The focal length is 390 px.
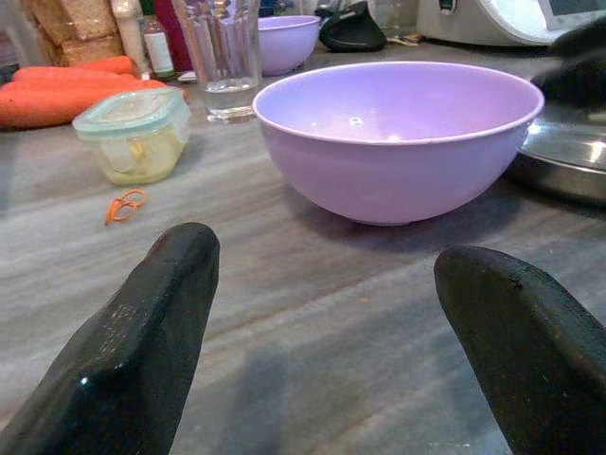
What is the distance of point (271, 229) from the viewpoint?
21.9cm

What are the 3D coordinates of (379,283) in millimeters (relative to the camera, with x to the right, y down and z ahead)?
(34, 26, 177)

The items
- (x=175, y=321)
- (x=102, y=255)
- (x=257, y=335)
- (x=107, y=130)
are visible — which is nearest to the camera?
(x=175, y=321)

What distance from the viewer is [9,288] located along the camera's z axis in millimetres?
193

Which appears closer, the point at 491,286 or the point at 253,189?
the point at 491,286

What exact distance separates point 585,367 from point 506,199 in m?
0.19

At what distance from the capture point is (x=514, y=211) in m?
0.21

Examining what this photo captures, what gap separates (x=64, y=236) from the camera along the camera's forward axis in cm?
23.0

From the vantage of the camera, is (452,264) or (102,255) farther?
(102,255)

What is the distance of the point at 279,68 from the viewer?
0.53 m

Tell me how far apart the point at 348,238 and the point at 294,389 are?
0.09 metres

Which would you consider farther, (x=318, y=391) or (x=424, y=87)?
(x=424, y=87)

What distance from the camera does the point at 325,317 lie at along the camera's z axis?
16.2cm

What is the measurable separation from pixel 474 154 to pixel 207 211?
0.524 ft

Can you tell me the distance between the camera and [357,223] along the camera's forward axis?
0.715ft

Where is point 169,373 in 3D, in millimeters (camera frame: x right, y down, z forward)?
(-24, 26, 68)

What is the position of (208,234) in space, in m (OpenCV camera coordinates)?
(-0.024, 0.002, 0.095)

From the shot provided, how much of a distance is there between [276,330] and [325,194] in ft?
0.22

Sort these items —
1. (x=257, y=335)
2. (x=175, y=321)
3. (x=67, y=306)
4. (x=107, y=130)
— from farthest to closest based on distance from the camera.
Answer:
(x=107, y=130) → (x=67, y=306) → (x=257, y=335) → (x=175, y=321)

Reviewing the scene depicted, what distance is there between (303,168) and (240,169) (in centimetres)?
12.4

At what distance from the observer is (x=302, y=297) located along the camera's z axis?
0.17 m

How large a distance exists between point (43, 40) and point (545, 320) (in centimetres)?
67.3

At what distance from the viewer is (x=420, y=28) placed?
0.68 m
